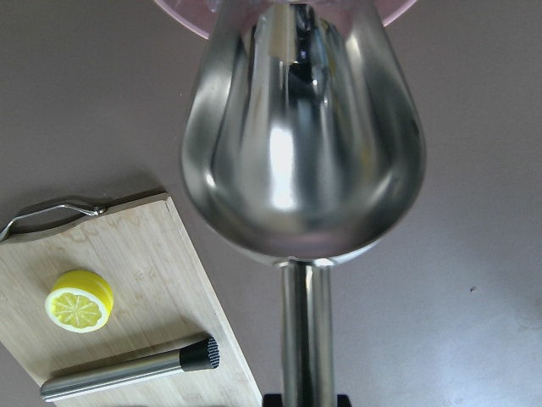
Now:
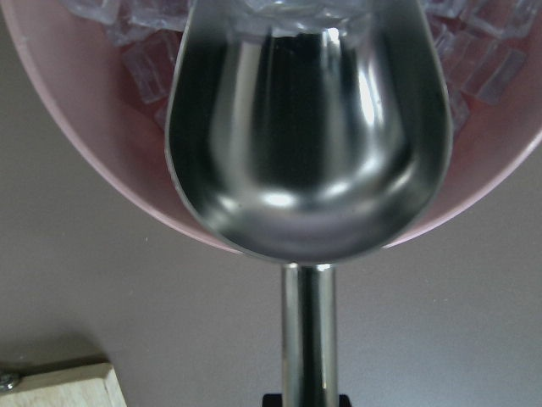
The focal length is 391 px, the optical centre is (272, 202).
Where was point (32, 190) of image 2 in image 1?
[93, 62]
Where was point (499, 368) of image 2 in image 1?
[465, 180]
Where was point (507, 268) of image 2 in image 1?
[467, 94]
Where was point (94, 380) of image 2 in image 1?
[159, 202]
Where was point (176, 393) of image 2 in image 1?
hidden
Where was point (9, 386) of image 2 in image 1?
[100, 211]
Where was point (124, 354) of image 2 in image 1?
[177, 186]
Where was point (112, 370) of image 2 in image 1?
[169, 197]
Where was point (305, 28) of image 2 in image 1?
out of view
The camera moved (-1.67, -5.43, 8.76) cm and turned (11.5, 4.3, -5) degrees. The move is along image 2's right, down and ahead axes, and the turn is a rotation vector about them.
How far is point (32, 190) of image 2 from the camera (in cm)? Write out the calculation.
In image 1: (93, 62)
Lens distortion: small
Without the rotation = (93, 62) rotated by (-11.5, -4.3, 5) degrees = (77, 126)
Disparity in y = 126 − 190 = -64 px
Pixels from centre = 126 − 202 = -76 px
Depth = (focal length × move down − pixels from centre × move ahead) ÷ disparity = (391 × (-5.43) − (-76) × 8.76) ÷ (-64) = (-2123.13 − (-665.76)) ÷ (-64) = -1457.37 ÷ (-64) = 22.8 cm
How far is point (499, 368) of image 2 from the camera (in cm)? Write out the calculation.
In image 1: (465, 180)
Lens distortion: small
Without the rotation = (465, 180) rotated by (-11.5, -4.3, 5) degrees = (430, 274)
Disparity in y = 274 − 368 = -94 px
Pixels from centre = 274 − 202 = 72 px
Depth = (focal length × move down − pixels from centre × move ahead) ÷ disparity = (391 × (-5.43) − 72 × 8.76) ÷ (-94) = (-2123.13 − 630.72) ÷ (-94) = -2753.85 ÷ (-94) = 29.3 cm
